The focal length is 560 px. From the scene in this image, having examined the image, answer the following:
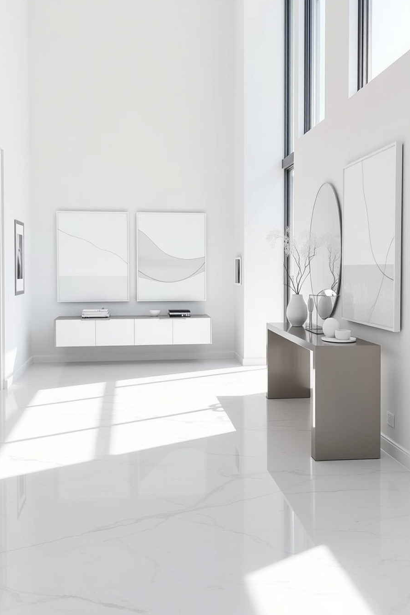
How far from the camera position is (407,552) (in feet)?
8.03

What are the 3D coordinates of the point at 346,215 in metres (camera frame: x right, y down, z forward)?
(1.14, -0.74, 4.53)

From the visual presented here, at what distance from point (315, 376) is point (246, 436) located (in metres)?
0.87

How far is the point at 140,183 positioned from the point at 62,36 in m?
2.15

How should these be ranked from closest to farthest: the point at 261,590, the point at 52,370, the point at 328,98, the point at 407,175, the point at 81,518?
the point at 261,590 → the point at 81,518 → the point at 407,175 → the point at 328,98 → the point at 52,370

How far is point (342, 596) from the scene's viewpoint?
212cm

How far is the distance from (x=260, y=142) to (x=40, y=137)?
290 cm

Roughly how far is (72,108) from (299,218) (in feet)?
11.9

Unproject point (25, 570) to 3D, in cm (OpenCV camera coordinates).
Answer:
(-73, 107, 230)

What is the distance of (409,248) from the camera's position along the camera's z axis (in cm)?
352

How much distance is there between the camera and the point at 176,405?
521 centimetres

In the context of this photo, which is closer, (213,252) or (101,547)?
(101,547)

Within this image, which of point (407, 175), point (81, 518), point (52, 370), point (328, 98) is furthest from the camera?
point (52, 370)

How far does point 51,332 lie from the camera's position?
7581 millimetres

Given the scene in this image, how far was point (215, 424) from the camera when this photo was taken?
4565 mm

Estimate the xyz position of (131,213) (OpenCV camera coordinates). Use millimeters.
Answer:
(-1003, -1282, 7633)

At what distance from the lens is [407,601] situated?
2084mm

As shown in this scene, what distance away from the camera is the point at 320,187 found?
516 cm

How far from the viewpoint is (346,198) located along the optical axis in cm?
450

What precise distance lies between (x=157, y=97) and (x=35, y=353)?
3.82m

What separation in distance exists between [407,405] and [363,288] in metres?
0.97

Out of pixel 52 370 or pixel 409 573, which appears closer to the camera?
pixel 409 573

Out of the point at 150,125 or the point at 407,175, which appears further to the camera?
the point at 150,125
